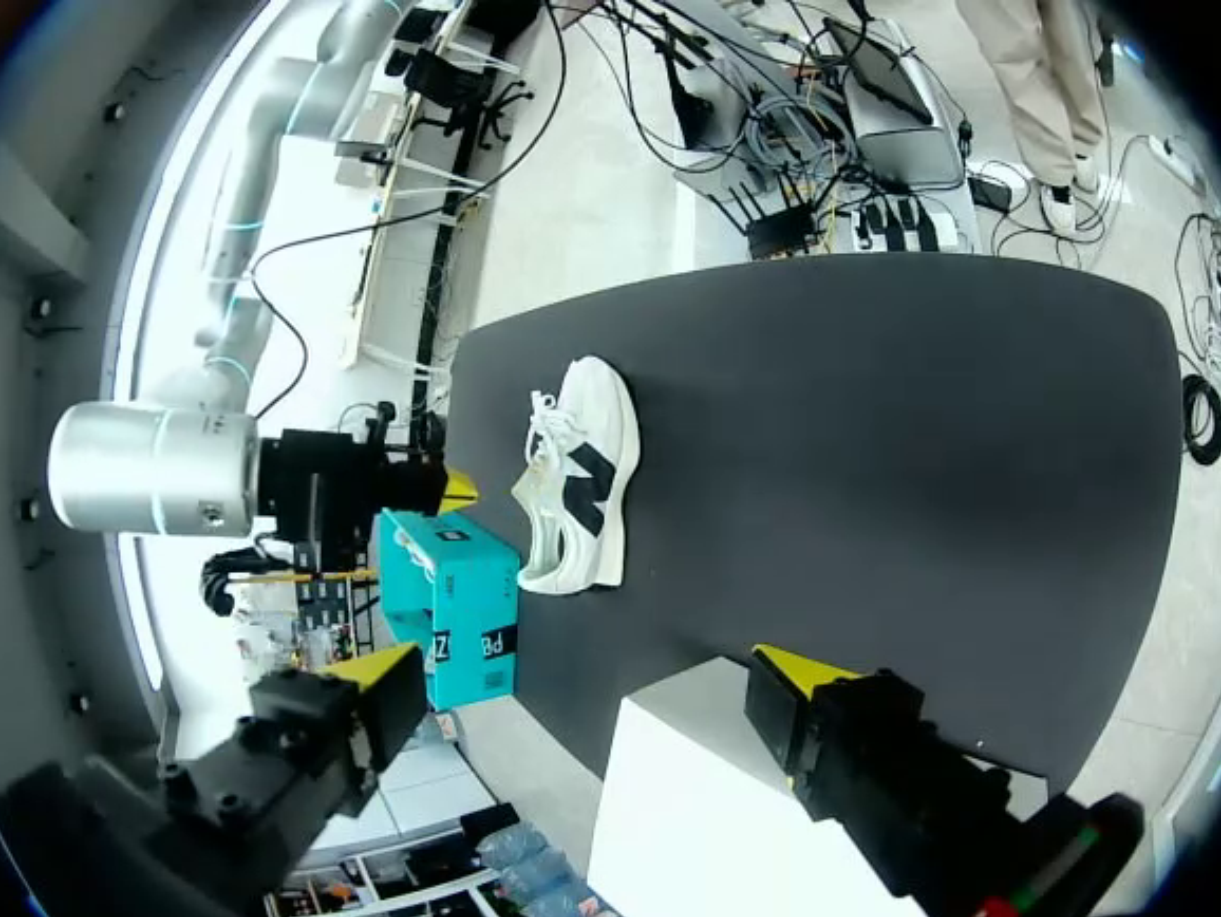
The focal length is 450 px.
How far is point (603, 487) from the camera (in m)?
0.506
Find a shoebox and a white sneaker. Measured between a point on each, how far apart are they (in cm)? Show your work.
Shoebox: pixel (451, 575), depth ~ 65.7 cm
White sneaker: pixel (581, 453), depth ~ 50.0 cm
Offset across the image ~ 26.7 cm
Depth offset = 65.7 - 50.0 = 15.7 cm
Straight-line distance = sqrt(offset across the image**2 + depth offset**2) = sqrt(26.7**2 + 15.7**2) = 31.0 cm
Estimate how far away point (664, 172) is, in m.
1.447
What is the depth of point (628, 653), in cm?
53.7
